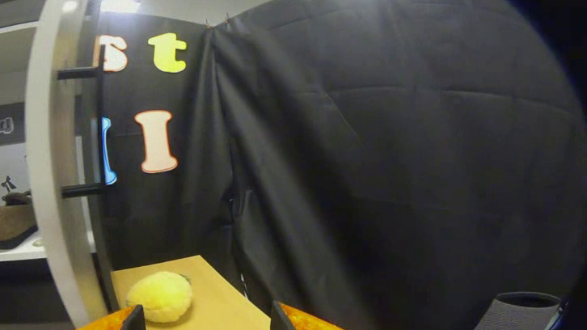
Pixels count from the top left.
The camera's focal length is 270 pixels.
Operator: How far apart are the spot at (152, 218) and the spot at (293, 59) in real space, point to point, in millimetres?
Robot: I'd say 914 millimetres.
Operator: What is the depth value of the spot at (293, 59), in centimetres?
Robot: 90.5 centimetres or so.
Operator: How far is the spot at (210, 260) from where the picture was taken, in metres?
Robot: 1.048 metres.
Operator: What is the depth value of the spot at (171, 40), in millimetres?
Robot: 1034 millimetres or so.
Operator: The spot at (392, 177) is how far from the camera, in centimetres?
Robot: The depth is 72.3 centimetres.
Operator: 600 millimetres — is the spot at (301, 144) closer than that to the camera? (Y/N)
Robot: N
